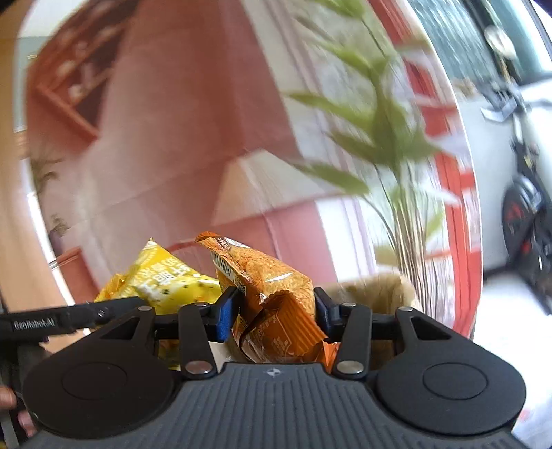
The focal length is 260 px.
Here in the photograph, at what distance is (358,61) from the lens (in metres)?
0.439

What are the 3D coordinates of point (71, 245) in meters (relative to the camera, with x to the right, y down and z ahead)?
(-0.633, 0.042, 0.619)

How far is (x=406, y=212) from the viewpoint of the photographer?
1.665 feet

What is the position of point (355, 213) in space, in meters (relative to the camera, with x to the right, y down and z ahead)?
(0.170, -0.038, 0.527)

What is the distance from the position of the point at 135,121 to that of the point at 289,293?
595mm

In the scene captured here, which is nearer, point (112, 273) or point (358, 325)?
point (358, 325)

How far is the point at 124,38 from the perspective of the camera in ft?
1.475

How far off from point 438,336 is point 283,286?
7.8 centimetres

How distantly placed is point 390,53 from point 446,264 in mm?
507

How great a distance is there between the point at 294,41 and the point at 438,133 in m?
0.372

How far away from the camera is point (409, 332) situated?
7.0 cm

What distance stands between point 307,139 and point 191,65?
31.2cm

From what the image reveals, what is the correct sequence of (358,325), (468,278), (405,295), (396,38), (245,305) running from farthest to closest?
(468,278)
(396,38)
(405,295)
(245,305)
(358,325)

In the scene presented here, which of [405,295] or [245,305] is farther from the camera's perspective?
[405,295]

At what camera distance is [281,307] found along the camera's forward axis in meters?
0.121

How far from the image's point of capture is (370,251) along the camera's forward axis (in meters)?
0.545

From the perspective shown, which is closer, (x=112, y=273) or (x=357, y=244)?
(x=357, y=244)

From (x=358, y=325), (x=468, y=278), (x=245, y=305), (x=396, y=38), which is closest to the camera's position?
(x=358, y=325)

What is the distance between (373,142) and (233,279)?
463 millimetres

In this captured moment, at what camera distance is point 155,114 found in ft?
1.655

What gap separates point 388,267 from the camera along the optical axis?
548 millimetres

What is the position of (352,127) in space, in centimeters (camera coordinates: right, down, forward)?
(15.8, -21.2, 48.0)

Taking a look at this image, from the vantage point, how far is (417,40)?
16.02 inches
